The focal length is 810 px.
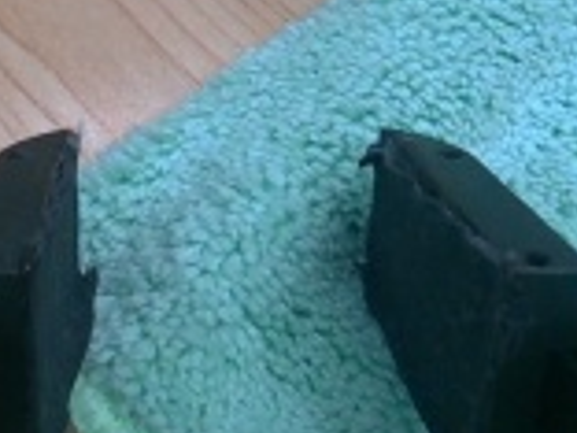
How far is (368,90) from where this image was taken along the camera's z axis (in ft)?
0.375

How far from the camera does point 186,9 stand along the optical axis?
5.38 inches

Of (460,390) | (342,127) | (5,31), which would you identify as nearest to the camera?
(460,390)

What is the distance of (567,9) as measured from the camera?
12.8cm

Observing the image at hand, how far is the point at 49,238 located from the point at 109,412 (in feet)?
0.072

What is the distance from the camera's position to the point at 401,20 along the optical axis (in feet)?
0.412

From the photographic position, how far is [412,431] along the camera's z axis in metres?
0.089

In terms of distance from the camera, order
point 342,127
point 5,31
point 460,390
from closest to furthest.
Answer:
1. point 460,390
2. point 342,127
3. point 5,31

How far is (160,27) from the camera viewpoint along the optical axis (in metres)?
0.134

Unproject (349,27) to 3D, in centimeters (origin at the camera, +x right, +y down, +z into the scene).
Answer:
(0.9, -2.9, 12.4)

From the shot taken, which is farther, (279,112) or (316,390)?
(279,112)

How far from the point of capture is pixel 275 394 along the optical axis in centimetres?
8.9

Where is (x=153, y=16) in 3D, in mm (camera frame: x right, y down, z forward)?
(-23, -34, 135)

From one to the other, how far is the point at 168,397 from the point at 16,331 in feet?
0.078

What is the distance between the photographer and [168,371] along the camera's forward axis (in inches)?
3.47

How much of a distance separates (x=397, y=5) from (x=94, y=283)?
0.067 metres

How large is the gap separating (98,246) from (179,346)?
0.016 meters

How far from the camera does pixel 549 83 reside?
0.383ft

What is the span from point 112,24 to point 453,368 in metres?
0.084

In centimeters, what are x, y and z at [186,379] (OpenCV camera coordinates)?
(-1.1, 1.8, 8.8)

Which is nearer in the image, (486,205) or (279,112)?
(486,205)

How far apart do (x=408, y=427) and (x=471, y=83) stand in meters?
0.050

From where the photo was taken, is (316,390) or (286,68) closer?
(316,390)
